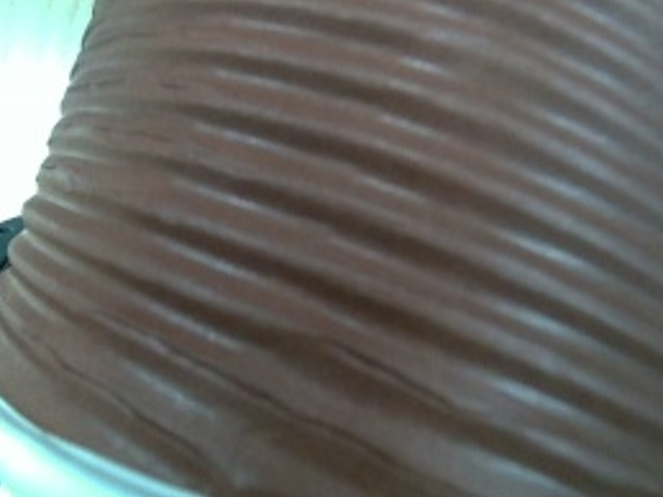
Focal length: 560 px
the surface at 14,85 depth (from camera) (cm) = 15.6
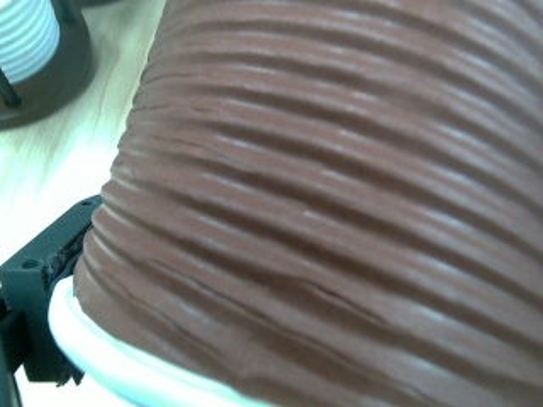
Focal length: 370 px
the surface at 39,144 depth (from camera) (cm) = 19.6
